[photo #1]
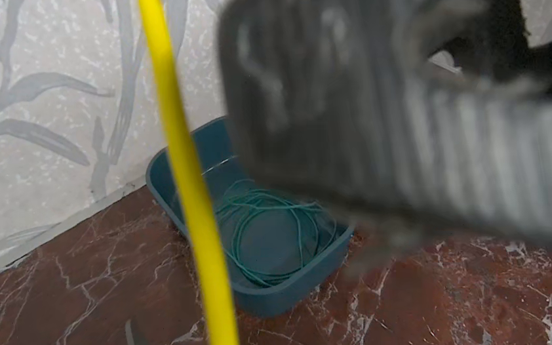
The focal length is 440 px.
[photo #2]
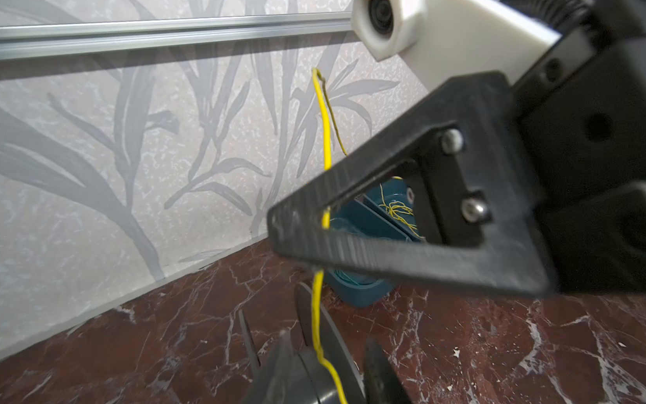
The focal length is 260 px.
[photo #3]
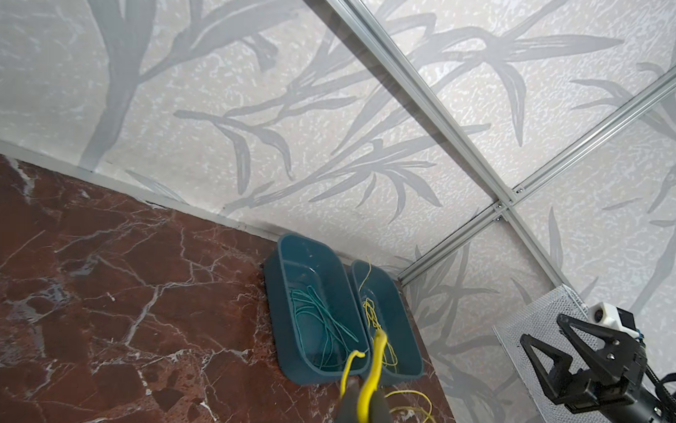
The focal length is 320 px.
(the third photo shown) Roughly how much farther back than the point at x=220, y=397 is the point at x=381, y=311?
approx. 35.2 centimeters
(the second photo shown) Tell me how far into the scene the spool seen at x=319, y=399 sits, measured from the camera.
approx. 22.6 centimeters
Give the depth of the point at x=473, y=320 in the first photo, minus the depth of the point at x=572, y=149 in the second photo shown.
37.8 centimeters
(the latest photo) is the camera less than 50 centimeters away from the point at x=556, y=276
no
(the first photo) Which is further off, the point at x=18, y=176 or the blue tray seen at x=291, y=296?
the point at x=18, y=176
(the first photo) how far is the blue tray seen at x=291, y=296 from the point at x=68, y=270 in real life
approx. 27.3 centimeters
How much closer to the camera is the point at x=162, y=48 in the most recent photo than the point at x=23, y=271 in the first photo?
10.8 centimeters
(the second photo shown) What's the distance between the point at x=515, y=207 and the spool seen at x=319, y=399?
approx. 22.7 centimeters
